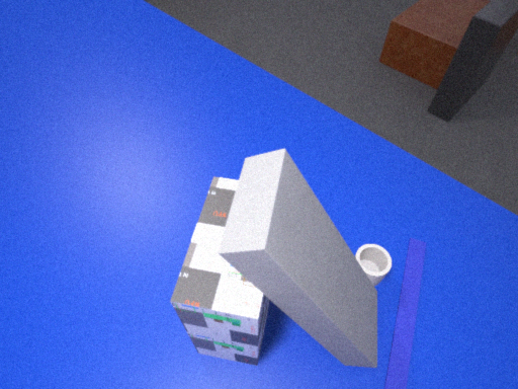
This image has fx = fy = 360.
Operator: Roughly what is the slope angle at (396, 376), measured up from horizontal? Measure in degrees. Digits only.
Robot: 0
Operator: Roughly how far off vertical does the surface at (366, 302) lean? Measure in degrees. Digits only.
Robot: 30
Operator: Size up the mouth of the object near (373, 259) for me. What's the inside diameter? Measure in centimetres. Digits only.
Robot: 3.3
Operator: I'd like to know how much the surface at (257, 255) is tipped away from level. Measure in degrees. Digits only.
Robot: 90
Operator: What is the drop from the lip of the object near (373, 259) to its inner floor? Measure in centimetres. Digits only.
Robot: 3.3
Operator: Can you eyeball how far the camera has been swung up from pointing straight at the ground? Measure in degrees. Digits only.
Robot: 36
